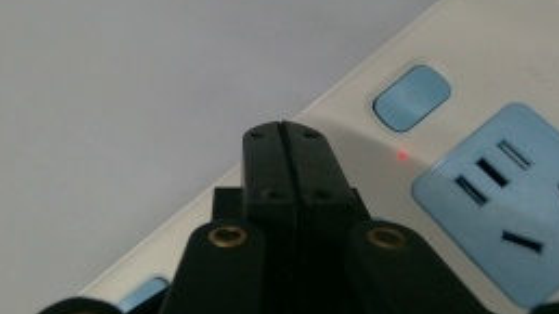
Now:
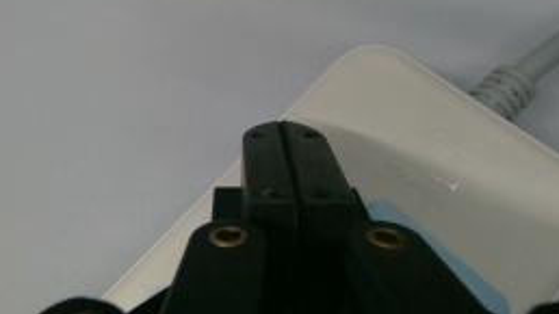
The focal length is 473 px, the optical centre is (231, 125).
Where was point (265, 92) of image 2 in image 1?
[381, 5]
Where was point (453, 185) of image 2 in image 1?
out of view
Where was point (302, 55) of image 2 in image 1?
out of view
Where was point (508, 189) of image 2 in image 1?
out of view
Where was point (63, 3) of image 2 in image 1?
out of view
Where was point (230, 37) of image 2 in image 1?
out of view
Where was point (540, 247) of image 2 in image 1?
out of view
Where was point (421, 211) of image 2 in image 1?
out of view
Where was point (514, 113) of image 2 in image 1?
out of view
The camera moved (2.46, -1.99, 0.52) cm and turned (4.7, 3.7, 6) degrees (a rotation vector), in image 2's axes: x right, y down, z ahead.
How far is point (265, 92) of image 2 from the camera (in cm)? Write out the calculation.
Same point in image 1: (381, 5)
Lens distortion: small
Corrected for the turn = (381, 5) rotated by (-4.7, -3.7, -6) degrees = (335, 34)
Parallax in x = 335 - 265 = 70 px
Pixels from centre = 335 - 231 = 104 px
Depth = (focal length * move right - pixels from centre * move ahead) / parallax = (473 * 2.46 - 104 * 0.52) / 70 = (1163.58 - 54.08) / 70 = 1109.5 / 70 = 15.8 cm
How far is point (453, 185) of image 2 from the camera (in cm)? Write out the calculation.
Same point in image 1: out of view, so can't triangulate
Estimated depth ~ 10.6 cm
